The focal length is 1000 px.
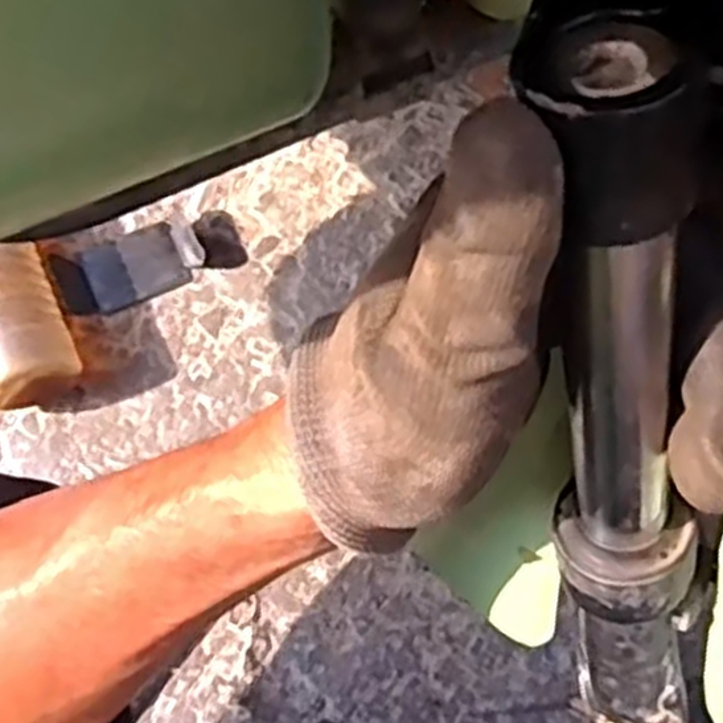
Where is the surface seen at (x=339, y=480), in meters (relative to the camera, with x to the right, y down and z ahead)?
(-0.005, 0.029, 0.241)

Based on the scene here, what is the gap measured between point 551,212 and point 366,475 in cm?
8.2

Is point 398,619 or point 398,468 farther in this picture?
point 398,619

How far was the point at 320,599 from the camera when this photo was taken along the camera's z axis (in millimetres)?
748

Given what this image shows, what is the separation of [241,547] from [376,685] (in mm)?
491

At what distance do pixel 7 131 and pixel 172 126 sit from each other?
0.177 ft

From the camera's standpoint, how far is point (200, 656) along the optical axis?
2.426ft

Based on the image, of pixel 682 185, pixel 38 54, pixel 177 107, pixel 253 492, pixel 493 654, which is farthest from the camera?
pixel 493 654

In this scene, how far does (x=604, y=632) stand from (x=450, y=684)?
421 mm

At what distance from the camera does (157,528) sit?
0.933 ft

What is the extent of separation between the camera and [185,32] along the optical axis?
320mm

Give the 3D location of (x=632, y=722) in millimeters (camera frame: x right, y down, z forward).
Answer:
(107, 142, 385)

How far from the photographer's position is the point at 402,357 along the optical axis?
208mm

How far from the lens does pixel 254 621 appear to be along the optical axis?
74.4 centimetres

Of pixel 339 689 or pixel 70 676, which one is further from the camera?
pixel 339 689

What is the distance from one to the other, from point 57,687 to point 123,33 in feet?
0.676

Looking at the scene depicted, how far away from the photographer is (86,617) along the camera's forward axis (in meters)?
0.308

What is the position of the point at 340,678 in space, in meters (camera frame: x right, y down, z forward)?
(-0.015, 0.234, 0.732)

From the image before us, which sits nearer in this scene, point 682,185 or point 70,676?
point 682,185

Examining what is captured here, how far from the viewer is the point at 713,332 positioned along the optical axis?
0.232 meters

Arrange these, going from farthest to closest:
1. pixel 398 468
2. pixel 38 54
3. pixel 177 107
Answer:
pixel 177 107
pixel 38 54
pixel 398 468

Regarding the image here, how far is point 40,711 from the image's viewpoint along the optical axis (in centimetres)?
32.9

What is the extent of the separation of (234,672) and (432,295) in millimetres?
600
